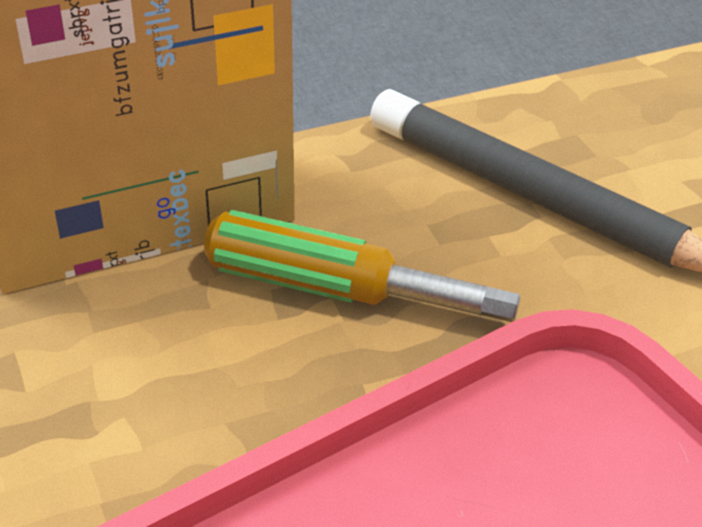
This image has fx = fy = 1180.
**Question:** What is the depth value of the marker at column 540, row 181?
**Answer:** 38.5 centimeters

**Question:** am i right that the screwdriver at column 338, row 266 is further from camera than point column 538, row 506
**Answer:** yes

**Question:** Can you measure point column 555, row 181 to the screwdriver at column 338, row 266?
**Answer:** 8.3 centimeters

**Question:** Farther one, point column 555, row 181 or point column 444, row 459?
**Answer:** point column 555, row 181

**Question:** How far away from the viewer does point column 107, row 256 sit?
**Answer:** 36.4 centimeters

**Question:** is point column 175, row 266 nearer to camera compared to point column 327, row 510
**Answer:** no

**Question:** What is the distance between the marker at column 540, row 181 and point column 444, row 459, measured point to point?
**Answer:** 11.4 centimeters

